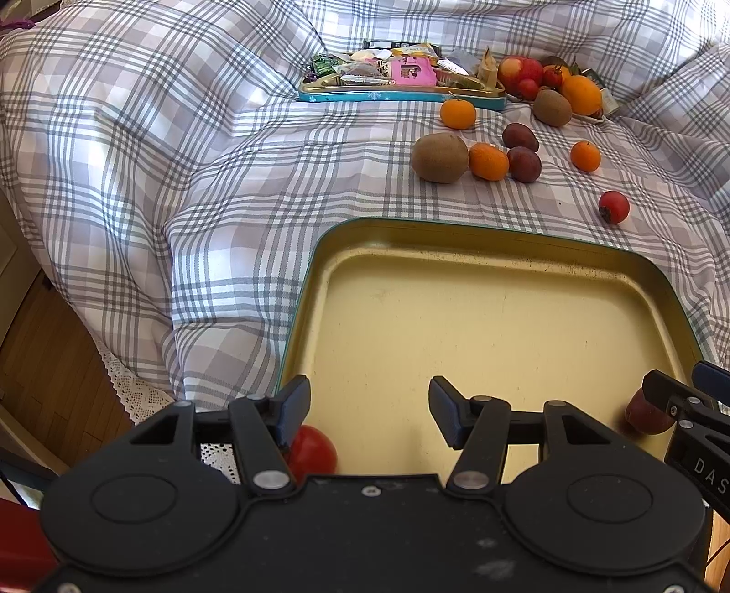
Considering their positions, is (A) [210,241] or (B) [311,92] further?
(B) [311,92]

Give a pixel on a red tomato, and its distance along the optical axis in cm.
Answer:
[313,451], 15.7 cm

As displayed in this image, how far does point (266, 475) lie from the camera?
0.060 m

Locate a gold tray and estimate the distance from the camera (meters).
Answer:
(479,255), 0.263 meters

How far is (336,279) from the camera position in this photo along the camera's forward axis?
0.825 ft

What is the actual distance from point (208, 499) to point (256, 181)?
1.065ft

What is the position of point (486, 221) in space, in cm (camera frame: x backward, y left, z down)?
(-27.6, -9.6, -6.7)

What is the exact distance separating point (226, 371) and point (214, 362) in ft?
0.041

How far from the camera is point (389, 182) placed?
0.310 metres

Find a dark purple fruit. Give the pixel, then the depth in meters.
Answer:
[645, 415], 0.162 meters

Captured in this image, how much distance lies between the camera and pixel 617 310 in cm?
24.0

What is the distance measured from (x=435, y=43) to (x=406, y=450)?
65.9 cm

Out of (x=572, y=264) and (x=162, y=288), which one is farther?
(x=162, y=288)

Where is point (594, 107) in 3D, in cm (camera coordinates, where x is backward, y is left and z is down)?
(-38.5, -34.4, -29.9)

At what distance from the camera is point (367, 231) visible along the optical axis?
255 mm

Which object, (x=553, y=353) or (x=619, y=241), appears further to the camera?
(x=619, y=241)

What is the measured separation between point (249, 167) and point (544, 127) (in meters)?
0.397

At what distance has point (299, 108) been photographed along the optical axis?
0.406m

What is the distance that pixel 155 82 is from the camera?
0.892ft

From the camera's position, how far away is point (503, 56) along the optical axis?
48.5 centimetres
